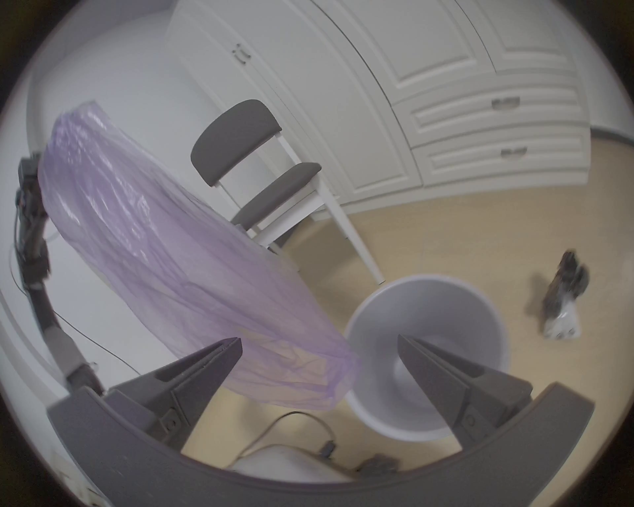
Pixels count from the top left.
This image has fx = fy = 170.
Next: the surface at (232, 129) or the surface at (431, 295), which is closer to the camera? Return JSON. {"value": "surface at (431, 295)"}
am i right that the surface at (236, 149) is further from camera than the surface at (187, 157)
Return JSON. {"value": false}
Would the surface at (384, 148) be more than 50in from the camera in this shot? Return JSON. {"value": false}
How far does the camera sit from the surface at (198, 141)? Give it in inches. A rough figure will do. Return JSON. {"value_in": 21}
How far back from the lens is the surface at (362, 404)? Give it in inches. A rough figure will do. Return JSON. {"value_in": 7}
